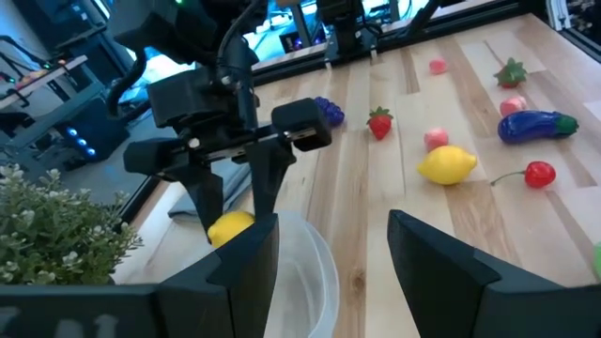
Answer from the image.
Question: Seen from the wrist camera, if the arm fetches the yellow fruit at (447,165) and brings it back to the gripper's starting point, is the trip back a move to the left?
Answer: yes

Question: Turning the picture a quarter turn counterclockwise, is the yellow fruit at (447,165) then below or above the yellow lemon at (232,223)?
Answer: above

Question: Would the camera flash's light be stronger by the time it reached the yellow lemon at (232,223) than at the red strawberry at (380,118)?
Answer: yes

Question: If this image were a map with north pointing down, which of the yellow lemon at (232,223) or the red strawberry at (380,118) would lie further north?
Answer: the yellow lemon

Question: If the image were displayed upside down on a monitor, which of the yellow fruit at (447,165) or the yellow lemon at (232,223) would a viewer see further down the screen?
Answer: the yellow fruit

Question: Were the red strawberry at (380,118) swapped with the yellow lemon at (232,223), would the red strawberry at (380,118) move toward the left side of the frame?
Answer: yes

